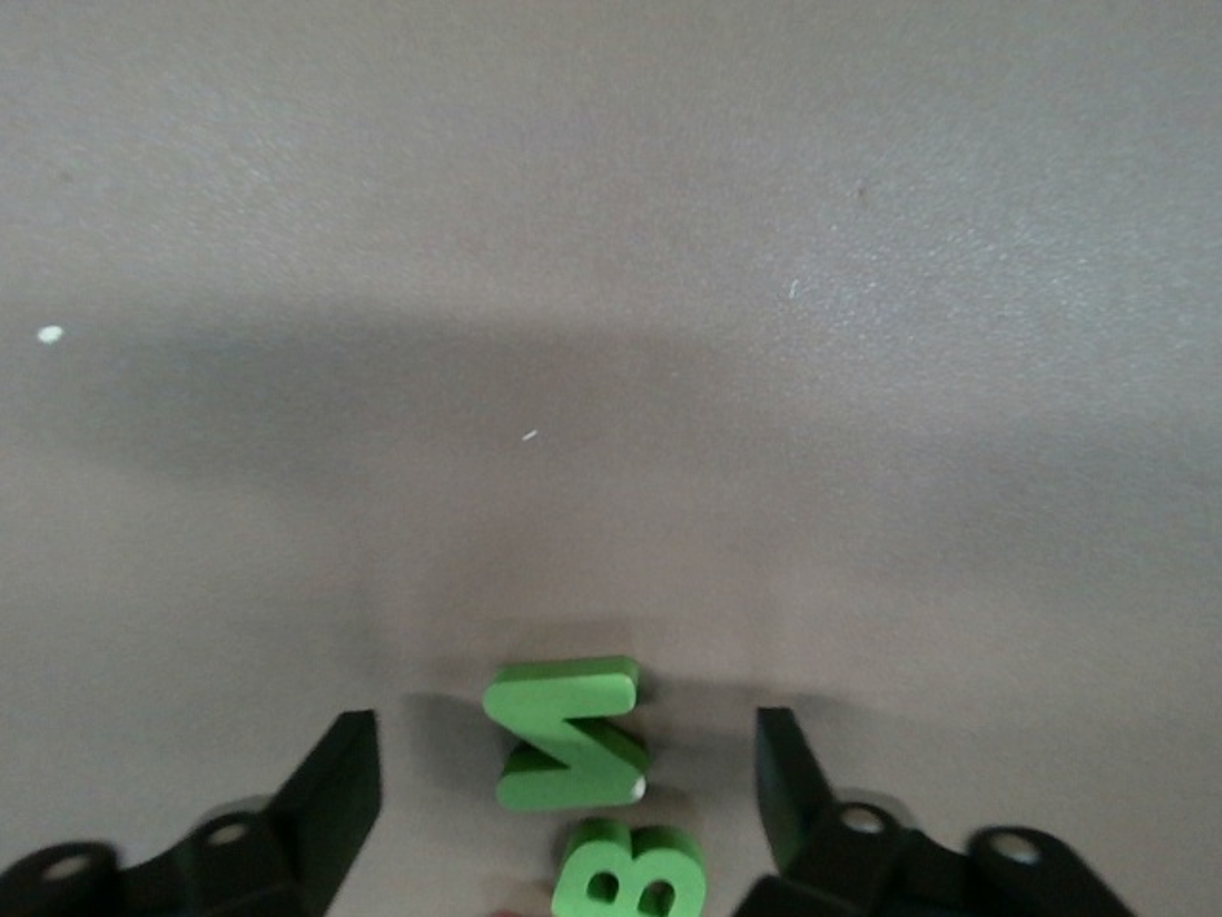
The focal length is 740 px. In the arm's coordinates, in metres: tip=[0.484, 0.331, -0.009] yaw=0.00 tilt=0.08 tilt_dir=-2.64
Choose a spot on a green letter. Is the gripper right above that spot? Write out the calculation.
Green letter: pixel (579, 763)
Where the gripper would land: (566, 730)
Offset right in the image ≈ 0.003 m
Offset up in the image ≈ -0.002 m
Image right, in the arm's axes = (cos(yaw), sin(yaw)) = (cos(0.00), sin(0.00)) = (1.000, 0.000)
Image up, in the arm's axes = (-sin(yaw), cos(yaw)) = (0.000, 1.000)
Move = offset right · image right + offset up · image up = 0.003 · (1.000, 0.000) + (-0.002) · (0.000, 1.000) = (0.003, -0.002) m
Target = tip + move = (0.484, 0.331) + (0.003, -0.002) = (0.487, 0.329) m
Length of the move = √(0.003² + (-0.002)²) = 0.004 m
Lined up (within 0.02 m)? 0.004 < 0.02, so yes
